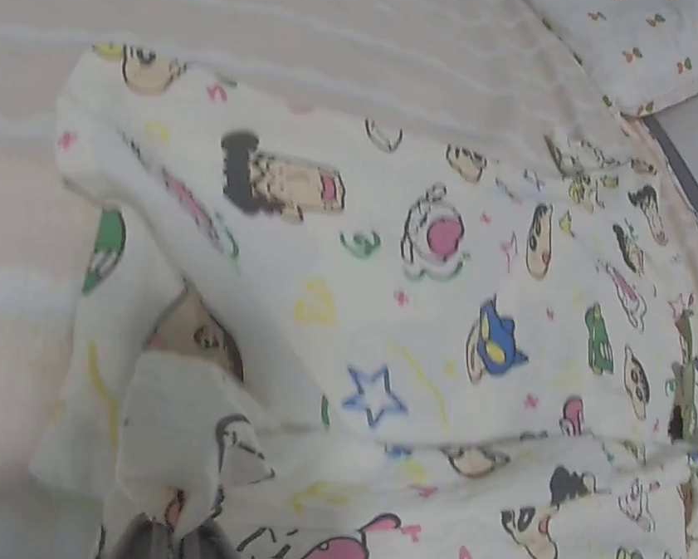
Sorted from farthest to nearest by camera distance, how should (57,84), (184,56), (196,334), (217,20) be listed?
(217,20)
(184,56)
(57,84)
(196,334)

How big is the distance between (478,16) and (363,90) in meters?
0.401

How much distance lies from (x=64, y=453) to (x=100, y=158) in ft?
0.326

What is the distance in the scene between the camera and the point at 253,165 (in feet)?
0.629

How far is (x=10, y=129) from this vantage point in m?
0.135

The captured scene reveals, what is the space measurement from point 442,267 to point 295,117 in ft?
0.337

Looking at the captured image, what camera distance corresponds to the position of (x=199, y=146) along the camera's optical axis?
0.585ft

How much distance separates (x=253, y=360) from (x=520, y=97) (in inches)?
17.41

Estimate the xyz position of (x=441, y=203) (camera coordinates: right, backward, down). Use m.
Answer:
(0.052, -0.250, -0.042)

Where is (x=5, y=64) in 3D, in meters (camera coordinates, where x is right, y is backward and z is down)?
(-0.153, -0.147, -0.109)

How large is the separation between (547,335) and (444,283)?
0.289 feet

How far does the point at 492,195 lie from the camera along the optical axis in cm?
27.8

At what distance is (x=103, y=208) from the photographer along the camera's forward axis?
140 millimetres

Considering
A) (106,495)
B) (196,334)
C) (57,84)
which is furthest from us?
(57,84)

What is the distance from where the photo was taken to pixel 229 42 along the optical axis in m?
0.238

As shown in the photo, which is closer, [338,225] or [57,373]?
[57,373]

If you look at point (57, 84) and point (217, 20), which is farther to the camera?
point (217, 20)

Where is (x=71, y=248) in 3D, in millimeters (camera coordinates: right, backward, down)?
(-95, -129, -12)

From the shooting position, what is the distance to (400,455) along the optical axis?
158 mm

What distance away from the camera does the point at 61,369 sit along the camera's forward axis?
11.0cm

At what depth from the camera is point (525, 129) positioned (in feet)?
1.319

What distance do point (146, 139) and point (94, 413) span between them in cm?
11.5

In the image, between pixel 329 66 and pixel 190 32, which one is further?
pixel 329 66
